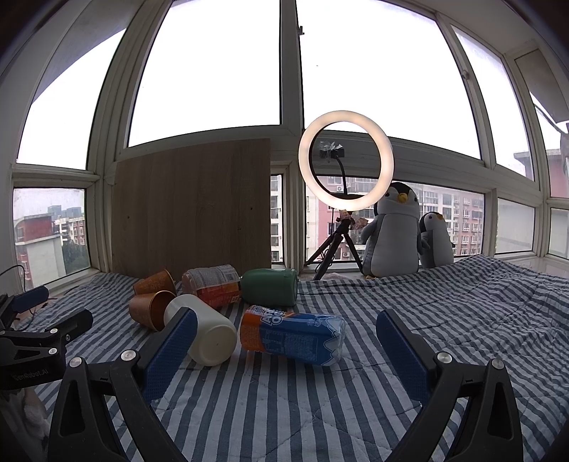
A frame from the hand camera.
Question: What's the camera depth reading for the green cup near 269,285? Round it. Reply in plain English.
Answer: By my estimate, the green cup near 269,285 is 42 cm from the camera.

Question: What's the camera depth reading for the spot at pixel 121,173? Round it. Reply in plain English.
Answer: By my estimate, the spot at pixel 121,173 is 57 cm from the camera.

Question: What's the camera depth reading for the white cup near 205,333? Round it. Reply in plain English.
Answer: By my estimate, the white cup near 205,333 is 23 cm from the camera.

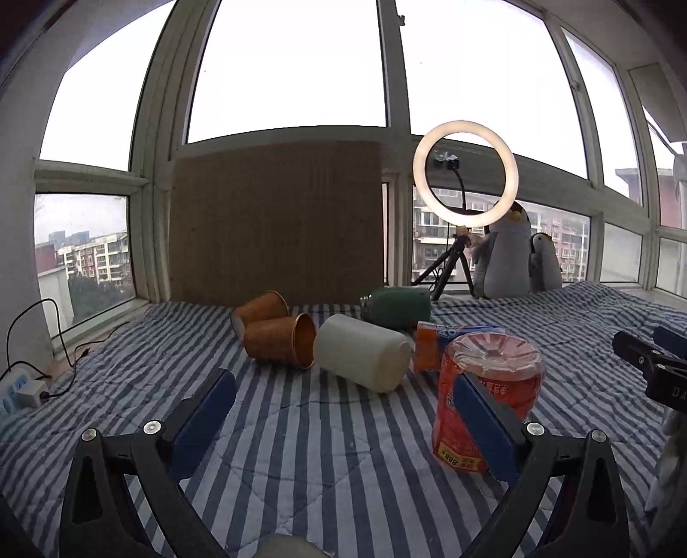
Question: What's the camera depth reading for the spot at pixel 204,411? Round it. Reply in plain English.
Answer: By my estimate, the spot at pixel 204,411 is 8 cm from the camera.

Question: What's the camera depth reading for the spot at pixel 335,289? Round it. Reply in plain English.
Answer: By my estimate, the spot at pixel 335,289 is 61 cm from the camera.

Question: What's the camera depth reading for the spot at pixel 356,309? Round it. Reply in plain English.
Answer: By my estimate, the spot at pixel 356,309 is 56 cm from the camera.

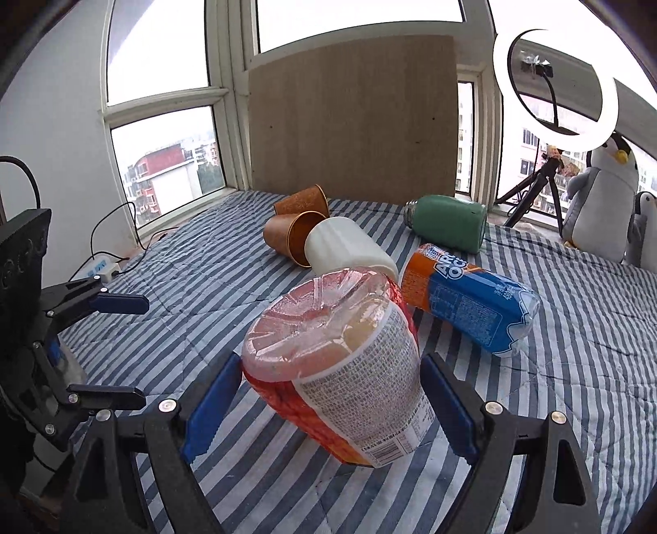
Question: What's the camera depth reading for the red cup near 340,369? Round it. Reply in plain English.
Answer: By my estimate, the red cup near 340,369 is 8 cm from the camera.

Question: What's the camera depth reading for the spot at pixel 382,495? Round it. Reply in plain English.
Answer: By my estimate, the spot at pixel 382,495 is 11 cm from the camera.

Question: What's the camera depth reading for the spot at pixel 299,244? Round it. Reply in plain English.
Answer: By my estimate, the spot at pixel 299,244 is 32 cm from the camera.

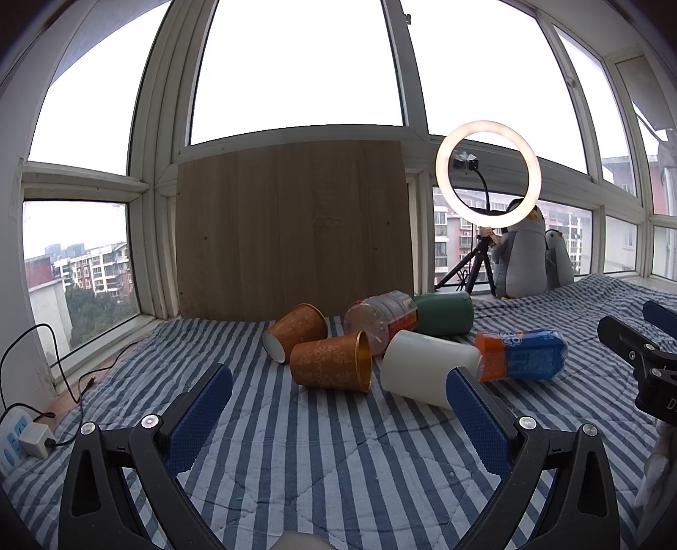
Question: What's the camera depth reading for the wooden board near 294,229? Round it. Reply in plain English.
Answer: By my estimate, the wooden board near 294,229 is 54 cm from the camera.

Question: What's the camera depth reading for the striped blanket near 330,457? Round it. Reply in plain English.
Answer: By my estimate, the striped blanket near 330,457 is 19 cm from the camera.

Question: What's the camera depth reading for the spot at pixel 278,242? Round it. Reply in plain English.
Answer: By my estimate, the spot at pixel 278,242 is 55 cm from the camera.

